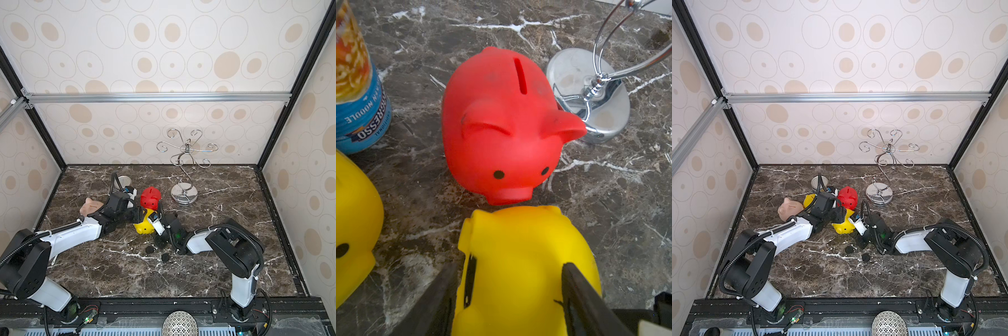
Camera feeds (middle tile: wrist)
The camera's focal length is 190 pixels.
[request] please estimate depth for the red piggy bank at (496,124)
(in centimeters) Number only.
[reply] 10.4
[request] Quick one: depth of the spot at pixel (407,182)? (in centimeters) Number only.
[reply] 18.4
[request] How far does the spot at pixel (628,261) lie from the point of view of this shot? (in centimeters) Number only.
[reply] 22.7
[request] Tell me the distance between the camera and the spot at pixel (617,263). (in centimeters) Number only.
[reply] 22.3
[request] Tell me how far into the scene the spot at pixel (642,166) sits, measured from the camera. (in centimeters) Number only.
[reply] 28.3
